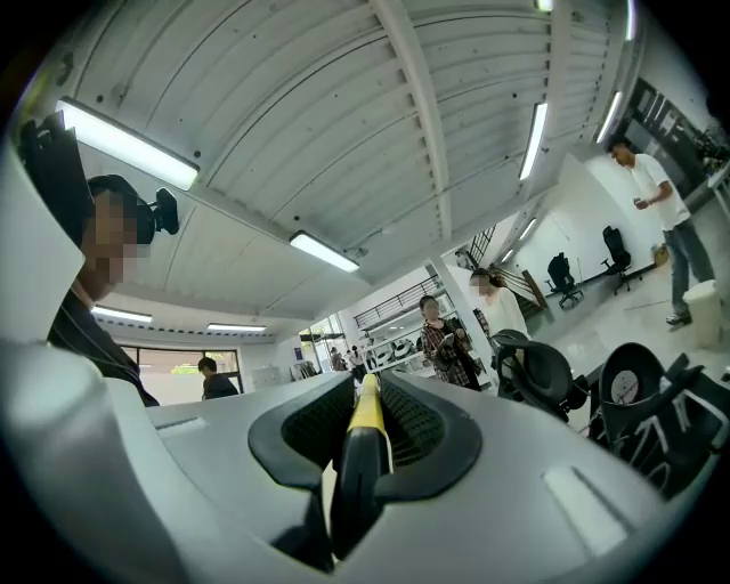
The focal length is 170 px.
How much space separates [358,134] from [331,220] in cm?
104.9

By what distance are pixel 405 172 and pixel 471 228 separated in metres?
2.297

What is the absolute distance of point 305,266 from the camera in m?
2.645

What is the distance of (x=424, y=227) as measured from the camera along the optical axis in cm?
289.0

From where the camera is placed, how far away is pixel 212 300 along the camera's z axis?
7.807 feet

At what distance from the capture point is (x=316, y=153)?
126.5 cm

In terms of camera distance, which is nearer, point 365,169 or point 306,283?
point 365,169

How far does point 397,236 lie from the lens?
2873 millimetres

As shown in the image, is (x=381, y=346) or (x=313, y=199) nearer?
(x=313, y=199)

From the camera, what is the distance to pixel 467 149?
1614 millimetres

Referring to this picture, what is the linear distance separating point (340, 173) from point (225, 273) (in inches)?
80.15

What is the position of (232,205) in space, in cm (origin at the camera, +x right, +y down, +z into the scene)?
(-122.0, -73.6, 125.6)

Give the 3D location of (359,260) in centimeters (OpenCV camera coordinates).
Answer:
(-10.1, -46.9, 311.6)

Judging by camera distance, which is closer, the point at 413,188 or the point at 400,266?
the point at 413,188

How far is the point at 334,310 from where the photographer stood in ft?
14.327

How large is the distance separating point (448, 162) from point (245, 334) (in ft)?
19.879

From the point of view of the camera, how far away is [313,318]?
4.530 meters

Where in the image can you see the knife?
(362, 456)
